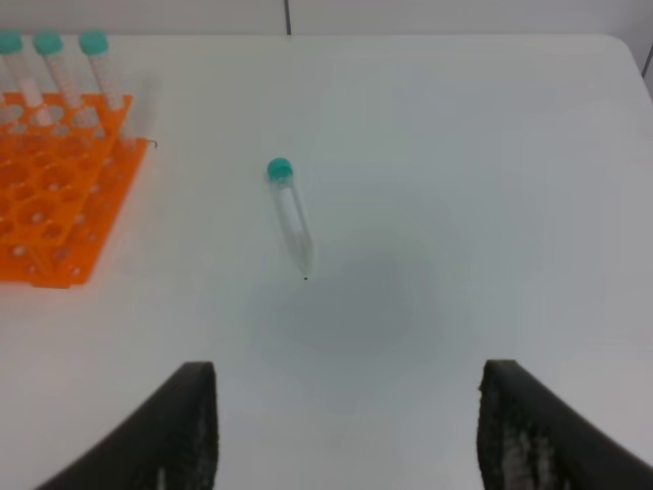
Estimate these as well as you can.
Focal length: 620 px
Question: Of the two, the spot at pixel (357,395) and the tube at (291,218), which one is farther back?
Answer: The tube at (291,218)

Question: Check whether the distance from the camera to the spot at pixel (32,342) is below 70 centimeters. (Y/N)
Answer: Y

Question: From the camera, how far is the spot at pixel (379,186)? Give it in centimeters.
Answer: Approximately 53.3 centimeters

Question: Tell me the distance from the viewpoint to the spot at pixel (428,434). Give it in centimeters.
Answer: Approximately 38.1 centimeters

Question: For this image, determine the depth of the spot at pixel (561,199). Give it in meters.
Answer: Approximately 0.516 meters

